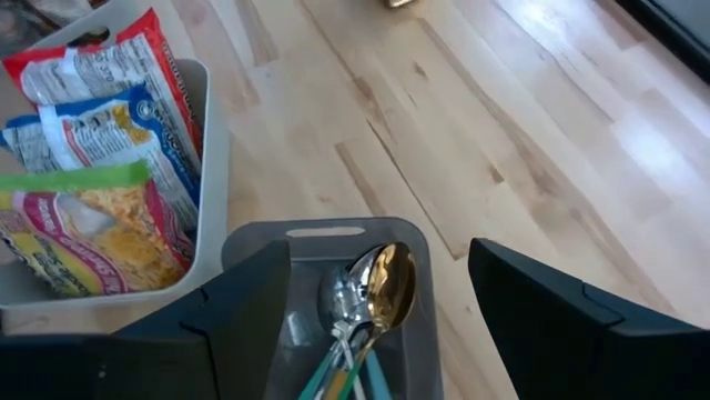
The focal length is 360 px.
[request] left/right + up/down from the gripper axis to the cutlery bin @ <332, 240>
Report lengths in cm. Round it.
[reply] left: 3 centimetres, down: 7 centimetres
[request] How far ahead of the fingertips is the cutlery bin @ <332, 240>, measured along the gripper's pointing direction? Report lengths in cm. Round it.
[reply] 15 centimetres
